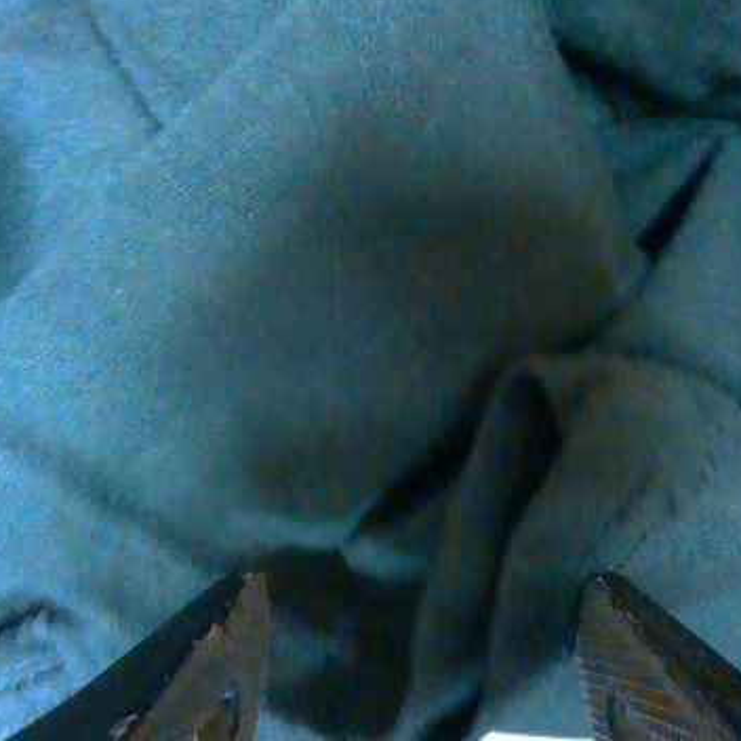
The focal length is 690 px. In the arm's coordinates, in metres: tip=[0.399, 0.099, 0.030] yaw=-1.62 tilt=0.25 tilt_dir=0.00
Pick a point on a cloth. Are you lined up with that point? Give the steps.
Cloth: at (438, 297)
Where the gripper would land: (420, 582)
Offset right in the picture: about 0.003 m
Offset up in the picture: about 0.042 m
Picture right, in the arm's axes = (cos(yaw), sin(yaw)) = (cos(-1.62), sin(-1.62)) = (-0.049, -0.999)
Picture up, in the arm's axes = (-sin(yaw), cos(yaw)) = (0.999, -0.049)
Move = offset right * picture right + offset up * picture up = 0.003 * (-0.049, -0.999) + 0.042 * (0.999, -0.049) = (0.042, -0.005) m
Target = tip + move = (0.399, 0.099) + (0.042, -0.005) = (0.441, 0.094) m
Length of the move = sqrt(0.042^2 + (-0.005)^2) = 0.042 m
Lined up (within 0.02 m)? 0.042 >= 0.02, so no
